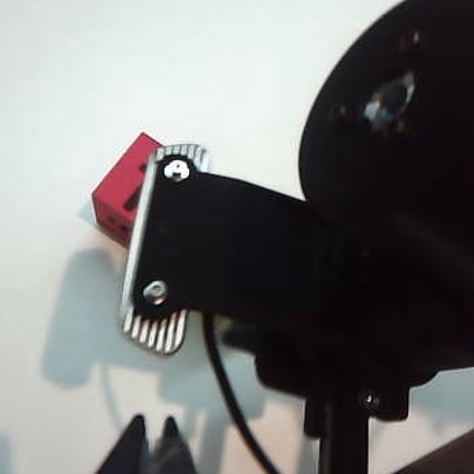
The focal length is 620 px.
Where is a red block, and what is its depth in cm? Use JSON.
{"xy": [121, 191], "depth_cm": 36.4}
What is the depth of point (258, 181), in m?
0.429
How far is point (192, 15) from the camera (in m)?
0.474
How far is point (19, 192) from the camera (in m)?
0.409
